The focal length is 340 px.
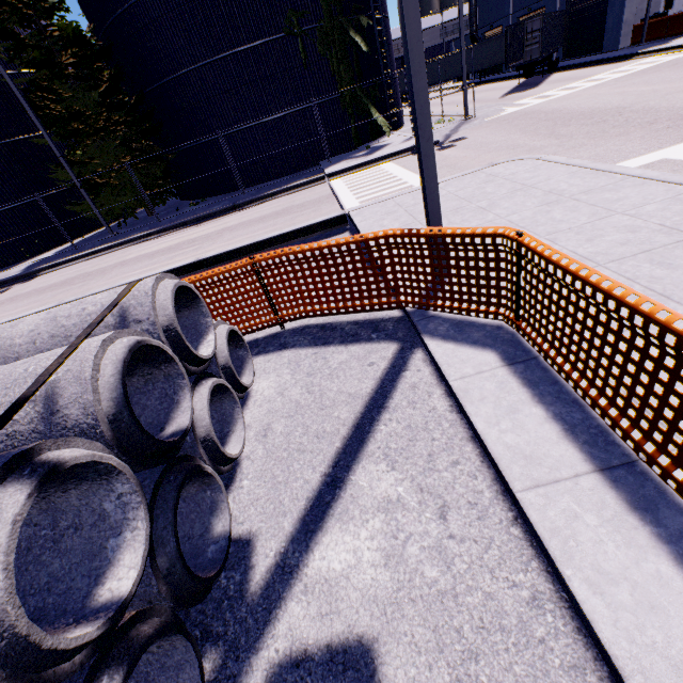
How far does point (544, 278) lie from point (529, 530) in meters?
2.09

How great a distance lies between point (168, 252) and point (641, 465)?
47.7 ft

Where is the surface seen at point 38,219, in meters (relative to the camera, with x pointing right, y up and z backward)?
(-19.48, 7.87, -21.98)

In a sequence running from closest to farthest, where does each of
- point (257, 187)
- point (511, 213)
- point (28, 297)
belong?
point (511, 213) → point (28, 297) → point (257, 187)

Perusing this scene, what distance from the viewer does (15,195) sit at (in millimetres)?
21016

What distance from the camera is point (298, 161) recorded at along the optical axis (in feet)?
66.1

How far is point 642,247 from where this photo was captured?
14.8ft

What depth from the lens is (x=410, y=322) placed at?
481 centimetres

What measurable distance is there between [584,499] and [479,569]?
33.6 inches

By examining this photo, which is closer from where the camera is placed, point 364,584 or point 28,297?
point 364,584

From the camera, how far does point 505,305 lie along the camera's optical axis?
396 cm

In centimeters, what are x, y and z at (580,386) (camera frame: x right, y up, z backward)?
(204, -39, -292)

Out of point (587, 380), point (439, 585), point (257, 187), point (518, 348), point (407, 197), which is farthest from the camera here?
point (257, 187)

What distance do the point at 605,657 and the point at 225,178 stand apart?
23.9 meters

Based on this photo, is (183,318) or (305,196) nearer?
(183,318)

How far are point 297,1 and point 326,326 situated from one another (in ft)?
66.0

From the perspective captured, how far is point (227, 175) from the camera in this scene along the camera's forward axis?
2070cm

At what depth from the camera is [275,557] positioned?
8.93ft

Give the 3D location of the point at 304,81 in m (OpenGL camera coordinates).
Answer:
(-1.98, 13.96, -18.34)

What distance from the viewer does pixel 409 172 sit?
12.9 m

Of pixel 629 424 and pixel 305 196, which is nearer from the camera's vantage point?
pixel 629 424

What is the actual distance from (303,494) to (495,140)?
1515 centimetres

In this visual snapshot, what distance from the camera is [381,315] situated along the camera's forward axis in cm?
517
